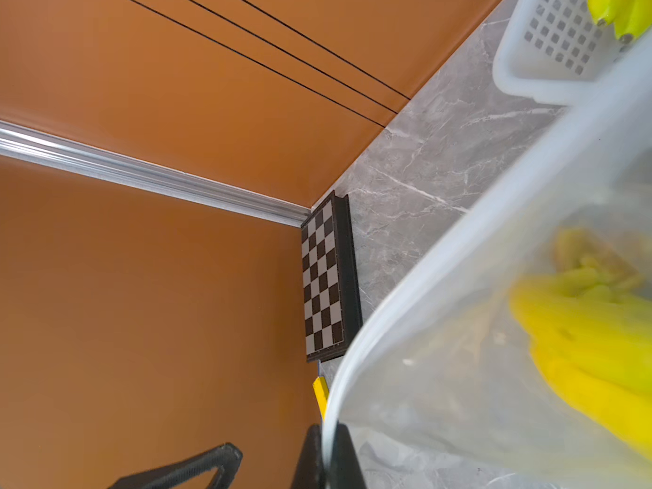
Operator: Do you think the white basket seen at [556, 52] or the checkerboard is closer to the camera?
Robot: The white basket
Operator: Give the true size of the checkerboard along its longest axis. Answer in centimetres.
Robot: About 32.0 centimetres
